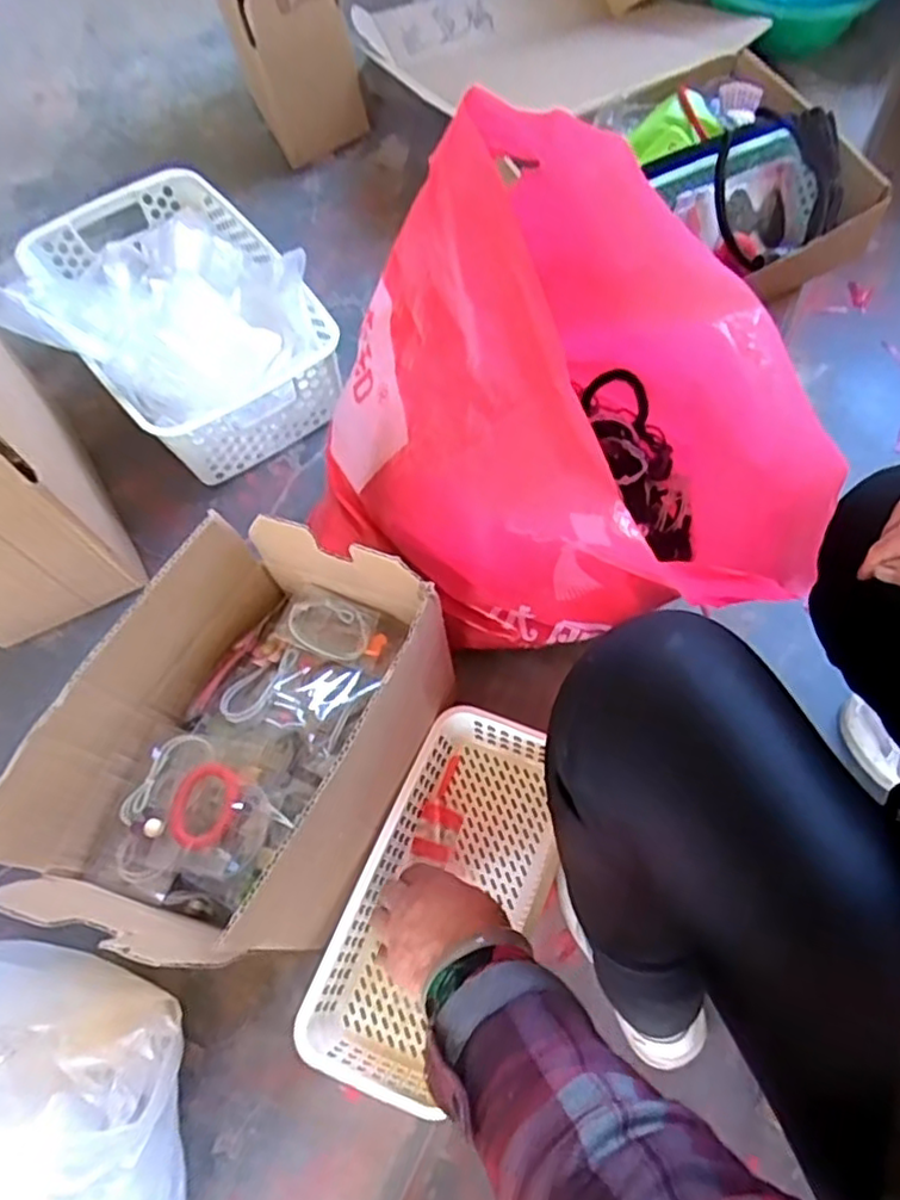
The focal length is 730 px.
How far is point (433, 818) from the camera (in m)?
0.516
